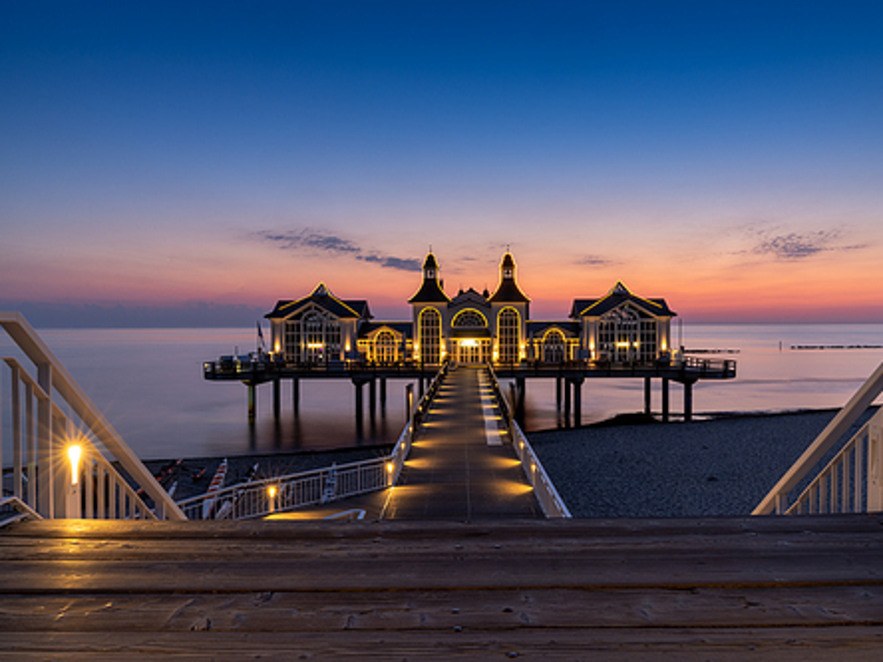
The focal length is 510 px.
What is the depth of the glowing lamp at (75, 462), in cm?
343.9
